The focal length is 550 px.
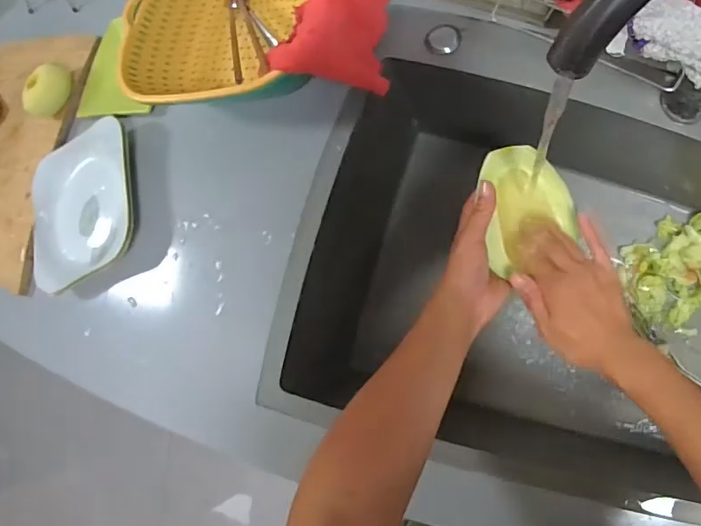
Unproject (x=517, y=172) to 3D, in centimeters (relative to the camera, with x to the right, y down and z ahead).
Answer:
(15.4, -8.8, 49.5)

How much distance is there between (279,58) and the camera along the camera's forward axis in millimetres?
473

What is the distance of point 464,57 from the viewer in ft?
1.736

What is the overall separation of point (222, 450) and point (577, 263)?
16.12 inches

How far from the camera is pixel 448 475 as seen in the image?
0.494 meters

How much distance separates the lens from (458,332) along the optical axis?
0.450 meters

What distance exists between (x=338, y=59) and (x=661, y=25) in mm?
275

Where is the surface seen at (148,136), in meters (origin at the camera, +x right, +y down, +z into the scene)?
(-0.257, -0.156, 0.625)

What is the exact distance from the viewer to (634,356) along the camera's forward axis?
378 mm

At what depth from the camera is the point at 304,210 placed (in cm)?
55.4

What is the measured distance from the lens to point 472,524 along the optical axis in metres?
0.465

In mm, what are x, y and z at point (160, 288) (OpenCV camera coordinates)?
(-221, 21, 598)

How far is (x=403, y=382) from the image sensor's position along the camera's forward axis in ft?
1.303

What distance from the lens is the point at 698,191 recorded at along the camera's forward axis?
23.89 inches
